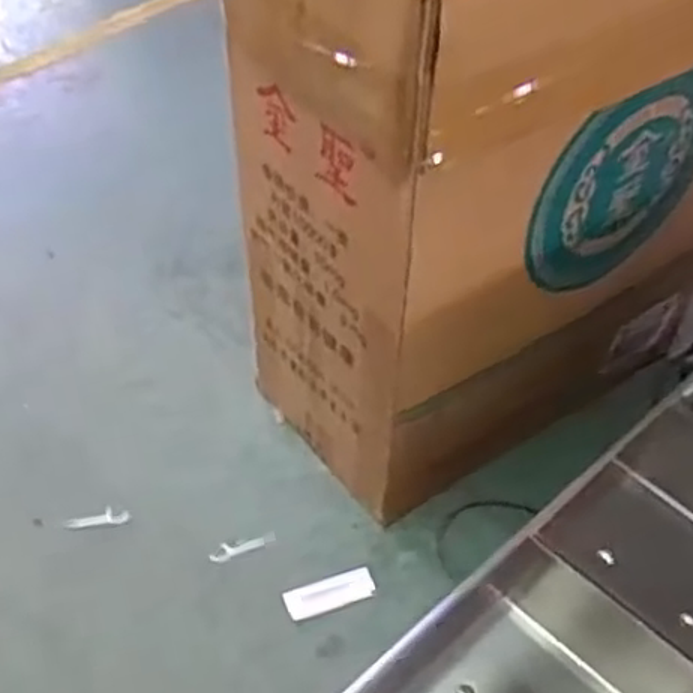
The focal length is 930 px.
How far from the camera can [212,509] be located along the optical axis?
1.022 meters

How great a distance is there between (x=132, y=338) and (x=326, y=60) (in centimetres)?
58.2

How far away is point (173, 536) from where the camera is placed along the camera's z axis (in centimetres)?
99.6

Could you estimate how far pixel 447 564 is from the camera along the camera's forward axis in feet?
3.200

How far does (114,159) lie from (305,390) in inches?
25.81

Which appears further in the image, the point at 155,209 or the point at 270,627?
the point at 155,209

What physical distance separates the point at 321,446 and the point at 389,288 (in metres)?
0.315

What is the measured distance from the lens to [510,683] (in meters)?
0.648

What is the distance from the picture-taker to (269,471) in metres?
1.063

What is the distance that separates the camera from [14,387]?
1.136m

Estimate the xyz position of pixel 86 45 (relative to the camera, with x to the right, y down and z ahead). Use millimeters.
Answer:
(-452, -508, 1718)

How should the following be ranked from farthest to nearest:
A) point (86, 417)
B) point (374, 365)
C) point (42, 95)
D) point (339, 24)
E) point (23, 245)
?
1. point (42, 95)
2. point (23, 245)
3. point (86, 417)
4. point (374, 365)
5. point (339, 24)

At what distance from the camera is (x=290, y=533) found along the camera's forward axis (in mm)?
1002

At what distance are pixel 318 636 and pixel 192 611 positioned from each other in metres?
0.133

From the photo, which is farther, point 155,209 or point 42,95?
point 42,95

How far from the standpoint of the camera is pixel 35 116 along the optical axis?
1.589 metres

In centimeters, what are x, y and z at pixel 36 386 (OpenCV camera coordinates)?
(-37.7, 5.1, 113.4)

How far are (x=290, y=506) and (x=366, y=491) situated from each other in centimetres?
9.5

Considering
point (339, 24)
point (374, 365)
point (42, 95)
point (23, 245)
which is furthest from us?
point (42, 95)

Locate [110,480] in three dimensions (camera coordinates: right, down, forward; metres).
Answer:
(-0.269, 0.154, 1.046)

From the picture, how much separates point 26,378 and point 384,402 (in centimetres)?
49.5

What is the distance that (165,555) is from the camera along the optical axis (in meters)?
0.976

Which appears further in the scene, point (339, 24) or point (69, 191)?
point (69, 191)
